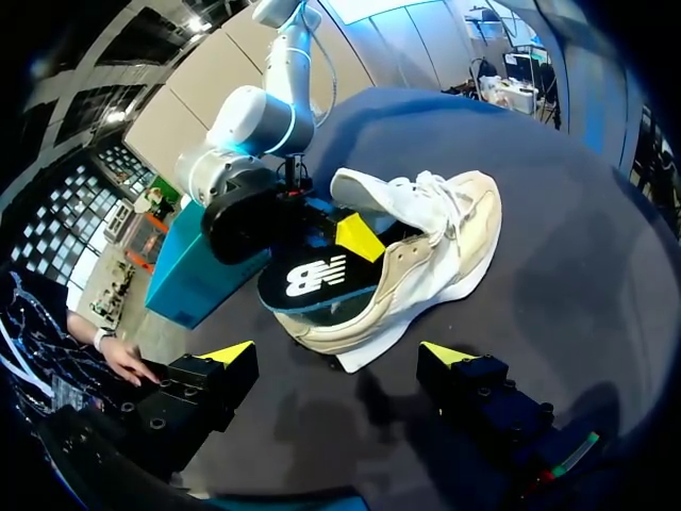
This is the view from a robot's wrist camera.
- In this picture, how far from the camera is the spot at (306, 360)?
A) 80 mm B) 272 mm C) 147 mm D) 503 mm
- B
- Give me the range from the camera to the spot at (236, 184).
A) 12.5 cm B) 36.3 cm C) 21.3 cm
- C
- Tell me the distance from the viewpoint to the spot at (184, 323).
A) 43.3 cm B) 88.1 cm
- A
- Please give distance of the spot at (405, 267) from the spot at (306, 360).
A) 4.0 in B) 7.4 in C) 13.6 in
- B
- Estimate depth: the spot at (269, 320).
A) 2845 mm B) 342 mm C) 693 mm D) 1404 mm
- B
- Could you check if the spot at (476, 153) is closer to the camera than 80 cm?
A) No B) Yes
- B
